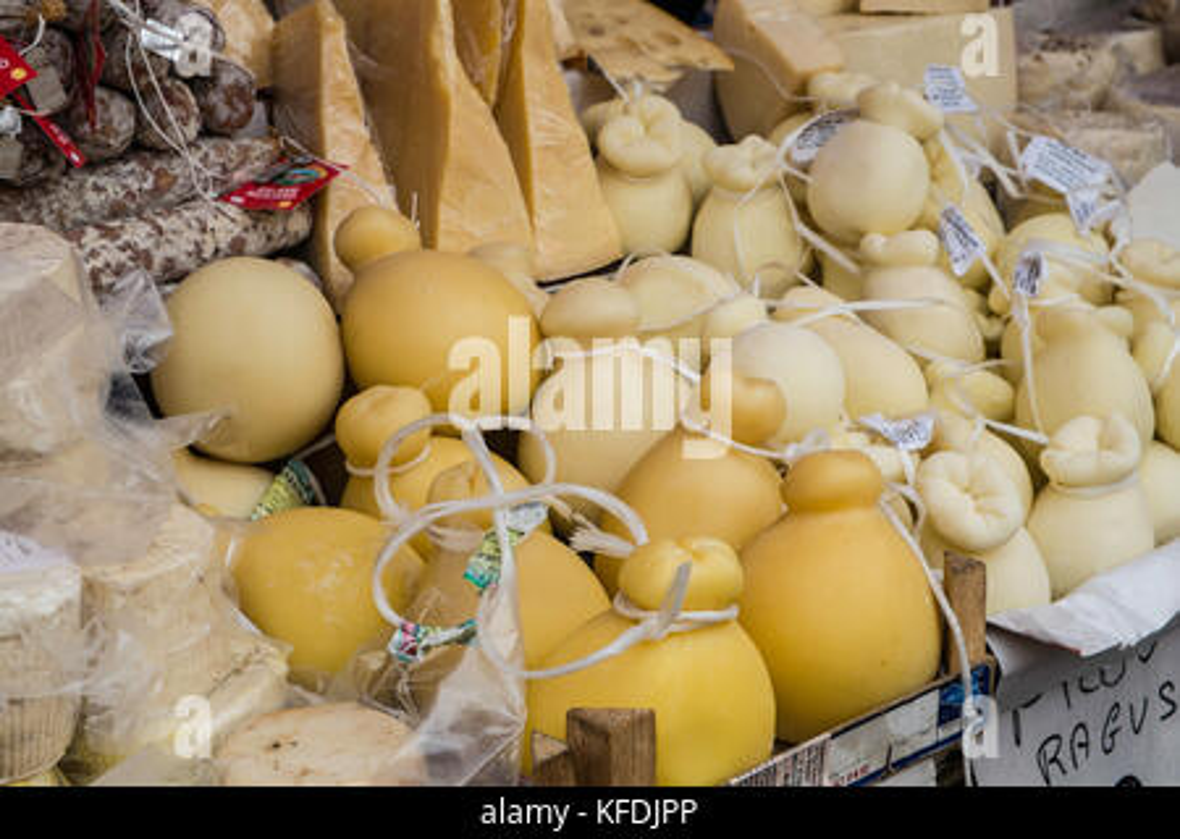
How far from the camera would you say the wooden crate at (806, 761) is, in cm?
About 142 cm.
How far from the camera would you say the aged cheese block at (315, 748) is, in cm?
About 126 cm.
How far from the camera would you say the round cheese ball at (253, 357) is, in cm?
About 164 cm.
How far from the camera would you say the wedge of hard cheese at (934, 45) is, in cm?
About 237 cm.
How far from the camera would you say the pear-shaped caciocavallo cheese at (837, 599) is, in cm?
About 146 cm.
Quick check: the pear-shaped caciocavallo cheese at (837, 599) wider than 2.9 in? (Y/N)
Y
